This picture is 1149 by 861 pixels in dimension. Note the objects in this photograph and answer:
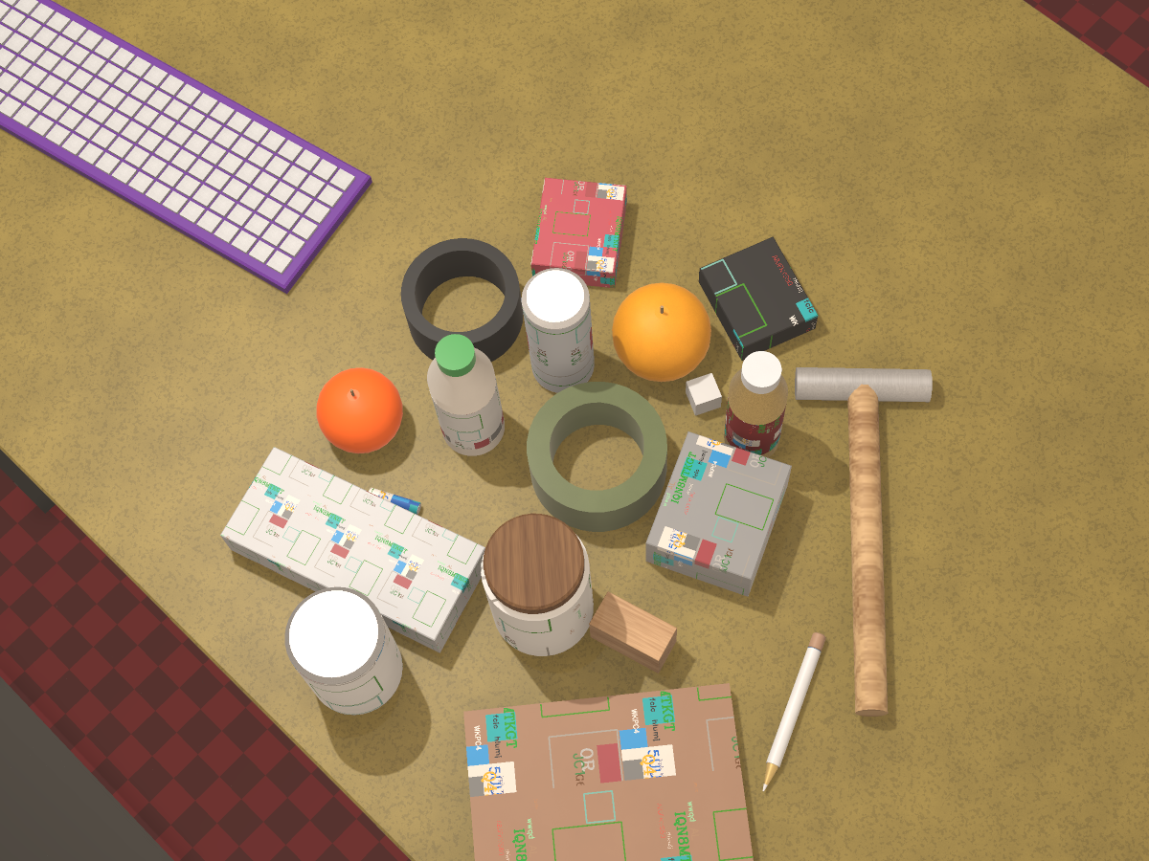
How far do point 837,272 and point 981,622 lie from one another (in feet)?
1.072

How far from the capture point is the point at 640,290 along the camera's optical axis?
142.0 cm

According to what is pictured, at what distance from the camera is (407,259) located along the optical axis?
1511mm

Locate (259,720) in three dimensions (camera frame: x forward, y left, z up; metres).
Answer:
(2.327, 0.423, -0.391)

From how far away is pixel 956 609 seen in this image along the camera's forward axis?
1374 mm

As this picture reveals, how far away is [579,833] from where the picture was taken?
51.31 inches

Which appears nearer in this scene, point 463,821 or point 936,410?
point 463,821

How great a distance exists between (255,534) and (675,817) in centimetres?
39.8

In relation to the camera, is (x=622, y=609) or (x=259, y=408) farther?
(x=259, y=408)

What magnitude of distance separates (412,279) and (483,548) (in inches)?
9.56

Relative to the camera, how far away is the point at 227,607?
4.589 feet

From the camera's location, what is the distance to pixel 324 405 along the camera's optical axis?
140.1cm

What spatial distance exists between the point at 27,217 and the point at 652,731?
722 millimetres

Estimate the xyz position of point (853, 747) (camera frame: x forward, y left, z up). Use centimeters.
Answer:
(133.7, -21.6, -24.5)

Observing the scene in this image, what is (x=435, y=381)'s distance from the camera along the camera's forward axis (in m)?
1.337

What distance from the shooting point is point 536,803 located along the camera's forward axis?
4.308 ft
